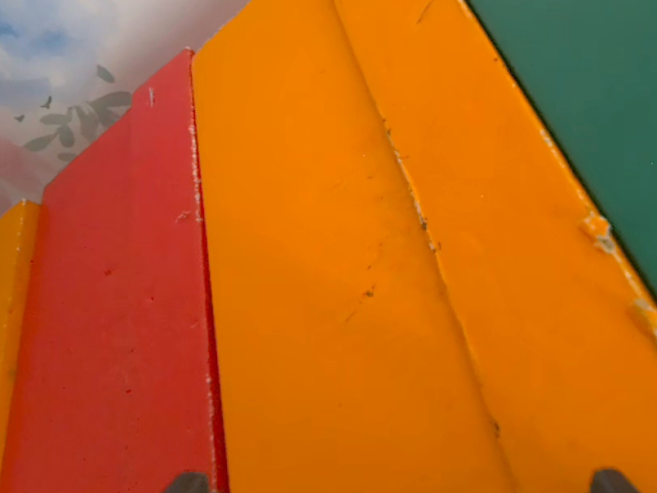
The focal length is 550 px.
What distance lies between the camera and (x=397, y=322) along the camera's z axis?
0.143 metres

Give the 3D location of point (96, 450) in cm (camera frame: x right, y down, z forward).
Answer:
(-7.6, 6.3, 20.8)

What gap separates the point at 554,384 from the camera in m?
0.114

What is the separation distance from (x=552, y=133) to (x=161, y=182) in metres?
0.164

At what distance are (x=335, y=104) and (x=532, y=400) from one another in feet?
0.364

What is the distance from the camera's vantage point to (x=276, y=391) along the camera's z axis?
163 mm

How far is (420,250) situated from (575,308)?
0.143 feet

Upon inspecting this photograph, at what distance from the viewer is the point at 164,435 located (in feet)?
0.607

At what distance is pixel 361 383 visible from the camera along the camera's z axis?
0.476 feet

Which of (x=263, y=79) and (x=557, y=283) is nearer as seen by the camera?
(x=557, y=283)

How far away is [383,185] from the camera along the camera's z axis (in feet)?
0.526

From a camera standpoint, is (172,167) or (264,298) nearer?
(264,298)

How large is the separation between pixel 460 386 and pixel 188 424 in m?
0.090

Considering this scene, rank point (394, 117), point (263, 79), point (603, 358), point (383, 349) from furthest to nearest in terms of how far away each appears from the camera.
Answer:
1. point (263, 79)
2. point (394, 117)
3. point (383, 349)
4. point (603, 358)

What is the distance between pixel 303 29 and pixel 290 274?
0.094 metres

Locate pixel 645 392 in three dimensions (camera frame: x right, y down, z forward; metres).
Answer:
(0.062, 0.026, 0.102)

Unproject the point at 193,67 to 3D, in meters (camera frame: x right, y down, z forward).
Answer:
(-0.060, -0.078, 0.257)

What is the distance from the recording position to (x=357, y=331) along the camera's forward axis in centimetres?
15.1

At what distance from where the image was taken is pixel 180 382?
18.8 cm

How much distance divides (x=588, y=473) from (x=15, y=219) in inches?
11.67

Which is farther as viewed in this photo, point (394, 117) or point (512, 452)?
point (394, 117)

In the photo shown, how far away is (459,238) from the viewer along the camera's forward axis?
0.138 metres

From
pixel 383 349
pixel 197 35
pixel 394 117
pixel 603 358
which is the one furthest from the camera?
pixel 197 35
